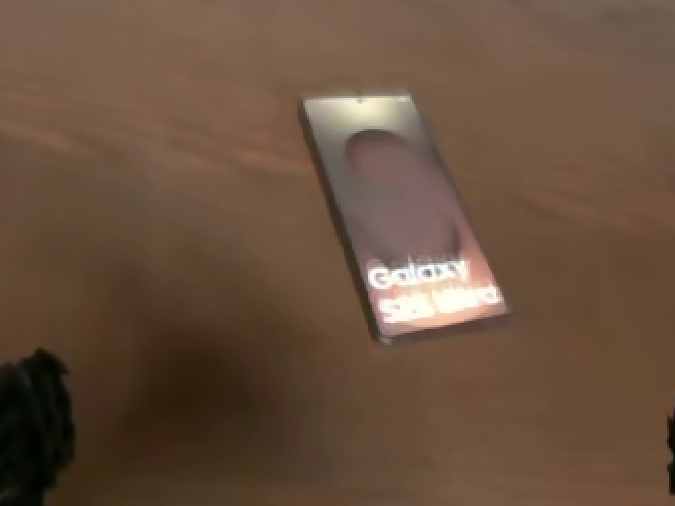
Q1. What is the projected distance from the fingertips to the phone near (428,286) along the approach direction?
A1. around 20.4 cm

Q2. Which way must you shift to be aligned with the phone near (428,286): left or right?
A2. right

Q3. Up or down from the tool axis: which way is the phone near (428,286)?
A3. down

